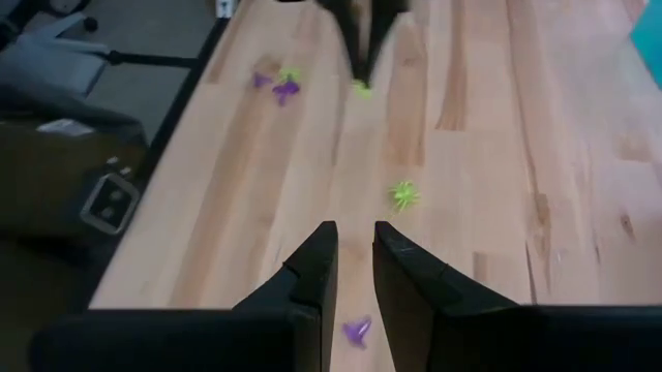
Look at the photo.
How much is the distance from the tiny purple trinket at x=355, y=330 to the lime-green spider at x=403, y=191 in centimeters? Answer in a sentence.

Measured point to point, the tiny purple trinket at x=355, y=330 and the lime-green spider at x=403, y=191 are 13.0 centimeters apart.

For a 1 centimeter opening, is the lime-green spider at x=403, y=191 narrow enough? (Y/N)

N

